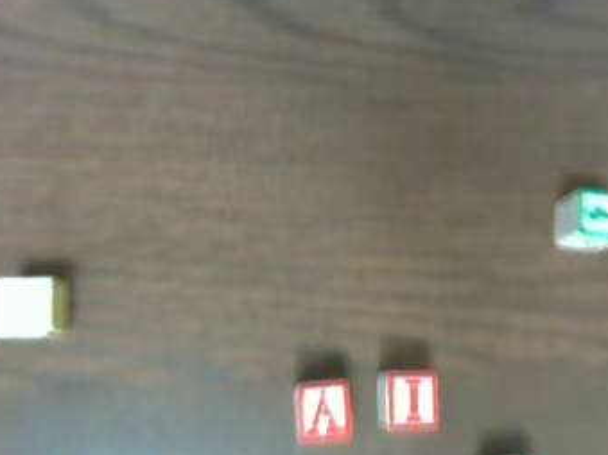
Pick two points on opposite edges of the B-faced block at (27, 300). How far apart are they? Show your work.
True span ≈ 3.5 cm
Opposite edges: (27, 276), (27, 339)
Span in the image = 339 - 276 = 63 px
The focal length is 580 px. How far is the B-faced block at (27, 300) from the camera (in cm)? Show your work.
Distance from the camera = focal length · true span / span in the image = 580 · 3.5 / 63 = 32.2 cm
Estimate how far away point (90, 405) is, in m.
0.35
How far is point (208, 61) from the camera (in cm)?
37.6
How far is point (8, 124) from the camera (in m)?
0.36
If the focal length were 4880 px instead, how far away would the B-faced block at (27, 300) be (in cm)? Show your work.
Distance from the camera = focal length · true span / span in the image = 4880 · 3.5 / 63 = 271.1 cm
